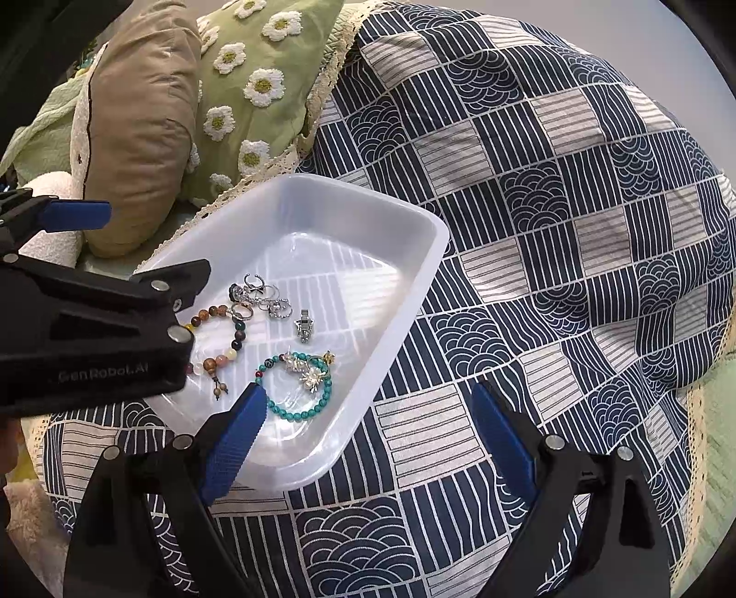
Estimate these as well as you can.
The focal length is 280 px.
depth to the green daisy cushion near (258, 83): 0.22 m.
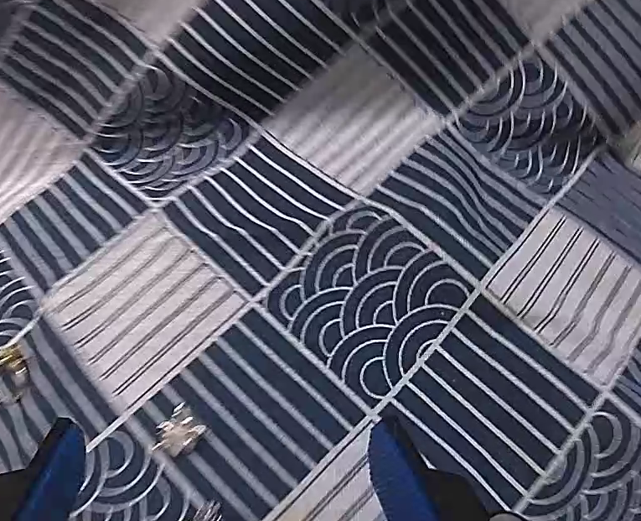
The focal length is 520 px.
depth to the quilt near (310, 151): 0.28 m.
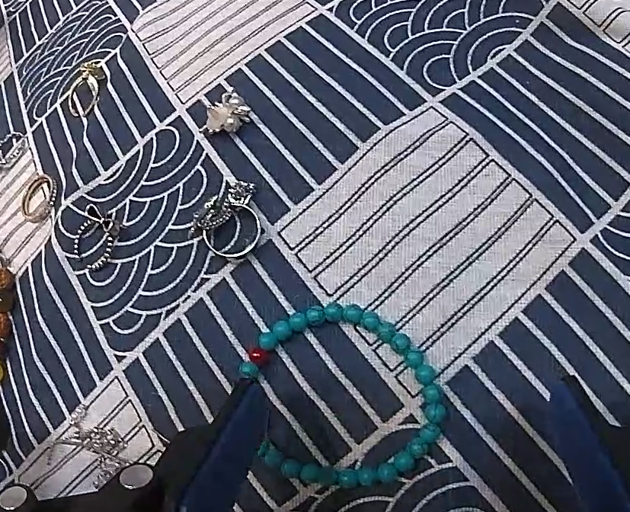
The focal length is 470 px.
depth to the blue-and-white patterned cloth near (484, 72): 0.16 m.
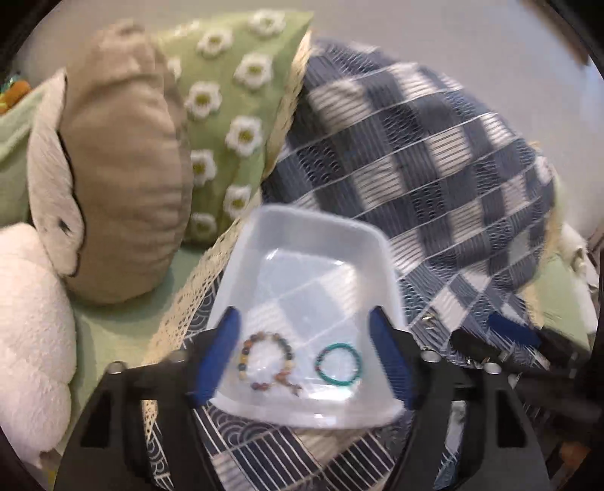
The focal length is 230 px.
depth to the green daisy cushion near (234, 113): 0.23 m.
